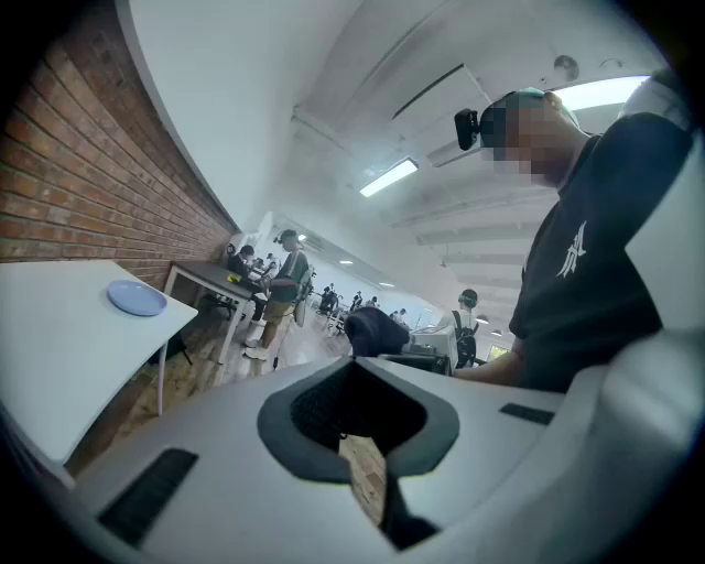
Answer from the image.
### What's the camera's distance to the spot at pixel (338,311) (metres)?
About 4.63 metres.

### Give the depth of the spot at pixel (421,394) relative to the camera. In metres, please.
About 0.06 metres.

### Is the spot at pixel (226,297) nearer to the camera than the spot at pixel (263,140), or the other way round?
The spot at pixel (263,140).

